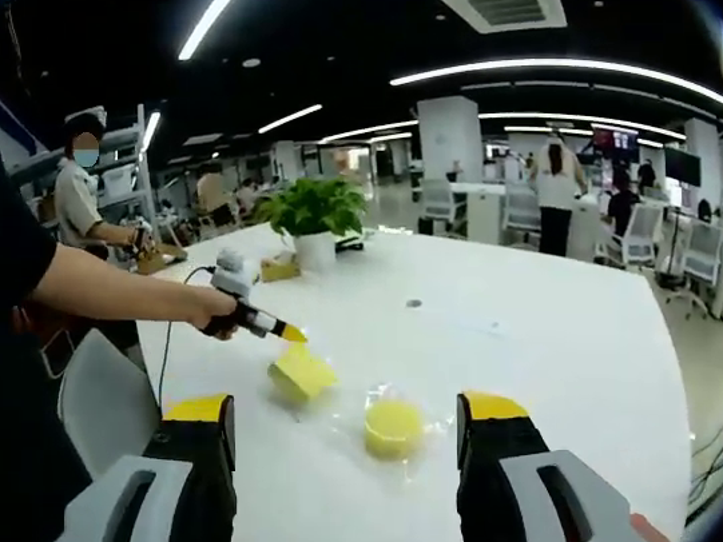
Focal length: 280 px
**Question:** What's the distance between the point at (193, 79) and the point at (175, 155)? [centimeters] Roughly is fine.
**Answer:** approx. 260 cm

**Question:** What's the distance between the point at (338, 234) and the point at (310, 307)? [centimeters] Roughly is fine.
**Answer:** approx. 30 cm

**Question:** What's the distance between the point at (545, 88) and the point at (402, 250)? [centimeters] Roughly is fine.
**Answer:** approx. 563 cm

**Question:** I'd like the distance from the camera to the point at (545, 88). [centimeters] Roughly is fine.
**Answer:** approx. 378 cm

